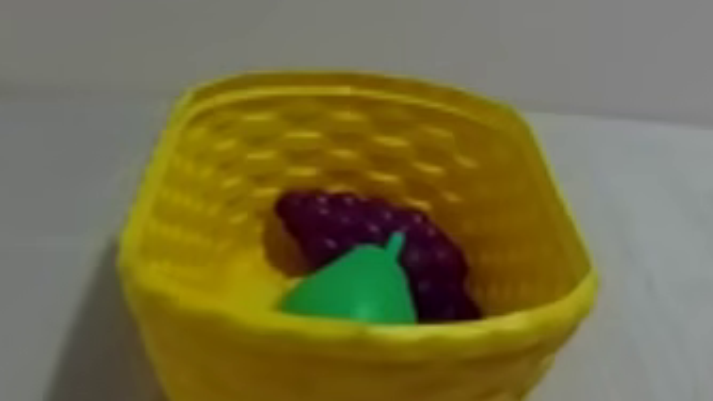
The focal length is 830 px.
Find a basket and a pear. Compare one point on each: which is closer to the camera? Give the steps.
Basket: pixel (270, 359), depth ~ 27.7 cm
Pear: pixel (351, 289), depth ~ 37.0 cm
Compare the depths: 27.7 < 37.0
Answer: basket
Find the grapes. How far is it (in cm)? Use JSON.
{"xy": [432, 259], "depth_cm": 43.5}
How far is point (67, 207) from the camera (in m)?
0.552
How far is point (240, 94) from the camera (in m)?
0.461
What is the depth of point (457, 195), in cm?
46.2
